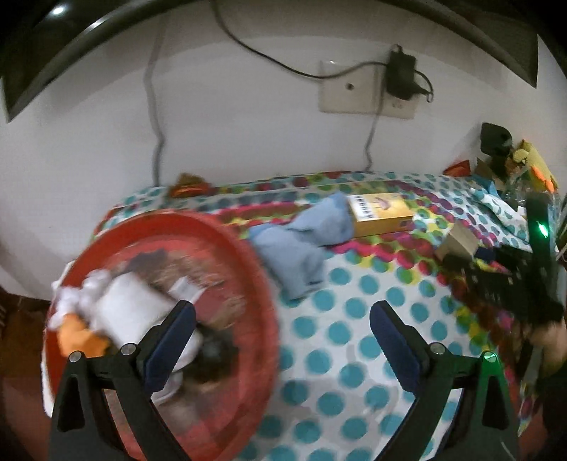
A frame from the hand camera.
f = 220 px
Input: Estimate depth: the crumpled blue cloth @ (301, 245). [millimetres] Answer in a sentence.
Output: The z-distance from the camera to the crumpled blue cloth @ (301, 245) is 207 mm.
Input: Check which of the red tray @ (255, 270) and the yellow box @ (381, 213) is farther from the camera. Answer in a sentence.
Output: Of the red tray @ (255, 270) and the yellow box @ (381, 213), the more remote from the camera is the yellow box.
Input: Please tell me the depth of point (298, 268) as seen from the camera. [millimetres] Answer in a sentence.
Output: The distance from the camera to point (298, 268) is 200 mm.
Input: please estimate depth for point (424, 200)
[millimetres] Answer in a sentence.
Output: The distance from the camera to point (424, 200) comes out to 314 mm.
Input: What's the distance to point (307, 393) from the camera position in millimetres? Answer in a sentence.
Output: The camera is separated from point (307, 393) by 156 mm.
